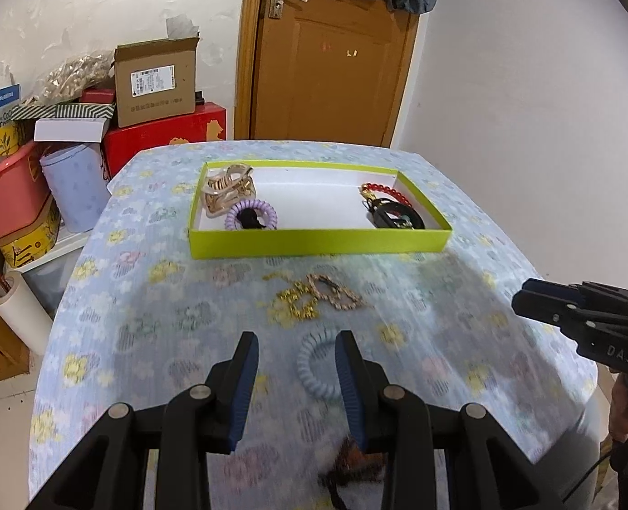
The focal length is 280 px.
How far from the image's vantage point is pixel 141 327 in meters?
0.177

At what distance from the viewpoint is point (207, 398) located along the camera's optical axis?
69 mm

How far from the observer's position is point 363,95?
1.176 metres

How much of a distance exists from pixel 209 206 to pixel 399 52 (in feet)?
4.595

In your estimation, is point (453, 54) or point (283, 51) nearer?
point (283, 51)

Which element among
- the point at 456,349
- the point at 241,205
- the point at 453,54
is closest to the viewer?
the point at 456,349

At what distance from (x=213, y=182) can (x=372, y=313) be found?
8.09 inches

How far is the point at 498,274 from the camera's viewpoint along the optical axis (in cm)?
29.9

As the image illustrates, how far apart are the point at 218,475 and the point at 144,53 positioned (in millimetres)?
871

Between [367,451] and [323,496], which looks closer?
[367,451]

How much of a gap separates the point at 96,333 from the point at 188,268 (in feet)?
0.334

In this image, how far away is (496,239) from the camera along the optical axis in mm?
365

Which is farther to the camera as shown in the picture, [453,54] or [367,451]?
[453,54]

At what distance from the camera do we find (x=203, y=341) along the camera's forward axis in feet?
0.593

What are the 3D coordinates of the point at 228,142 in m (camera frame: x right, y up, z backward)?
(-0.155, 0.211, -0.470)

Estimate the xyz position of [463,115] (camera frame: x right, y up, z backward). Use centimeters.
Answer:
(76.3, 70.5, -113.0)

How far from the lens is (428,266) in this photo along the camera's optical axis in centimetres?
28.5

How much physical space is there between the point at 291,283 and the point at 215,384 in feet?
0.525

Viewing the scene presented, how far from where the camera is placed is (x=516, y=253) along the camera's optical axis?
348 mm

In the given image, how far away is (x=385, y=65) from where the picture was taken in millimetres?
1115

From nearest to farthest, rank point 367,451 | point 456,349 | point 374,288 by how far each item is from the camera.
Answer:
point 367,451 < point 456,349 < point 374,288

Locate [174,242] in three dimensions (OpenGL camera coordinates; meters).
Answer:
(-0.137, 0.014, -0.252)

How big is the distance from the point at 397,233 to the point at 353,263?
54 millimetres
